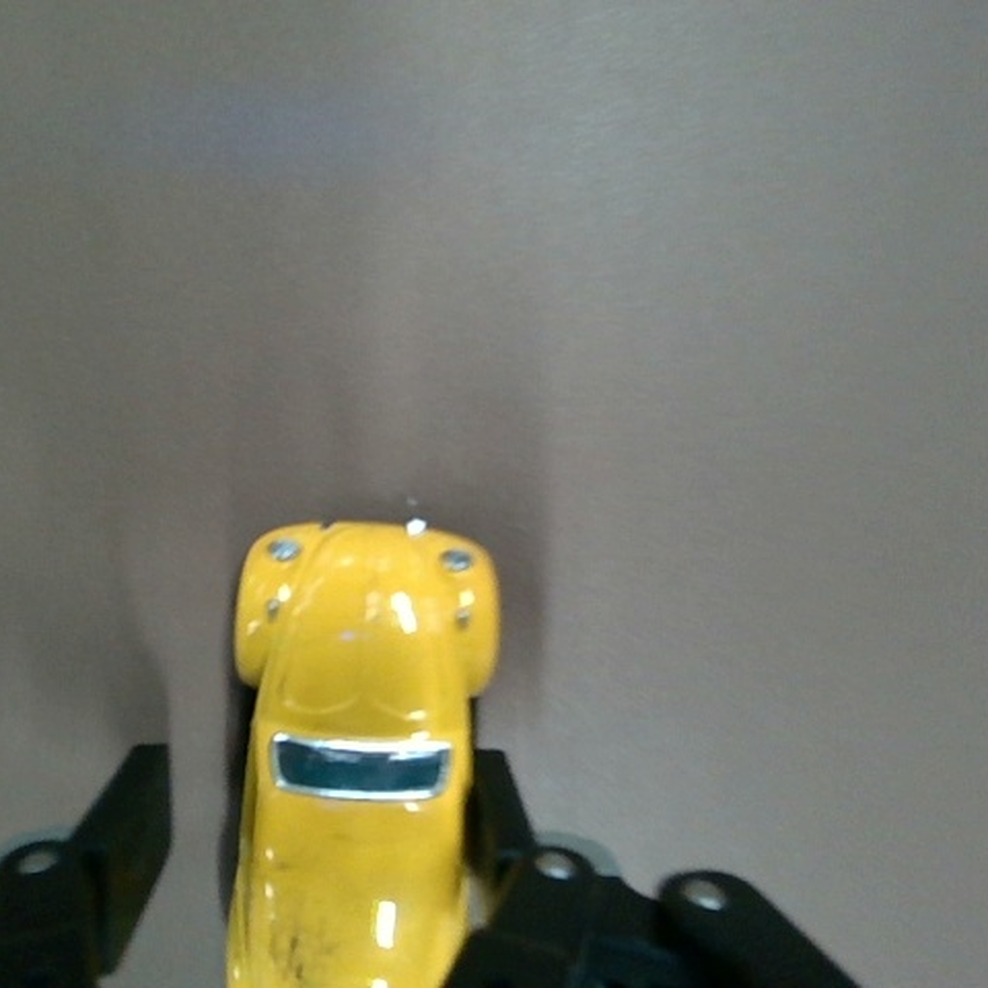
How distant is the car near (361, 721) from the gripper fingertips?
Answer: about 4.7 cm
